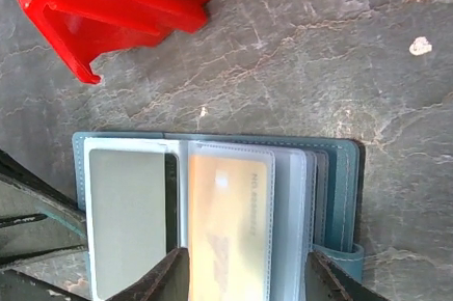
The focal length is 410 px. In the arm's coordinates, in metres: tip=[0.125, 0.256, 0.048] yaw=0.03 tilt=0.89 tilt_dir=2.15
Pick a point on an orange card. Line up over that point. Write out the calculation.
Orange card: at (229, 216)
Spot straight below the gripper: (271, 249)
Offset right in the picture ≈ -0.023 m
Offset up in the picture ≈ 0.012 m
Picture right, in the arm's axes = (cos(yaw), sin(yaw)) = (cos(0.03), sin(0.03)) = (1.000, 0.030)
Picture up, in the arm's axes = (-sin(yaw), cos(yaw)) = (-0.030, 1.000)
Move = offset right × picture right + offset up × picture up = -0.023 × (1.000, 0.030) + 0.012 × (-0.030, 1.000) = (-0.023, 0.011) m
Target = tip + move = (0.125, 0.256) + (-0.023, 0.011) = (0.102, 0.267) m
Length of the move = √((-0.023)² + 0.011²) = 0.025 m
Lined up before the move (within 0.02 m)? 0.025 ≥ 0.02, so no
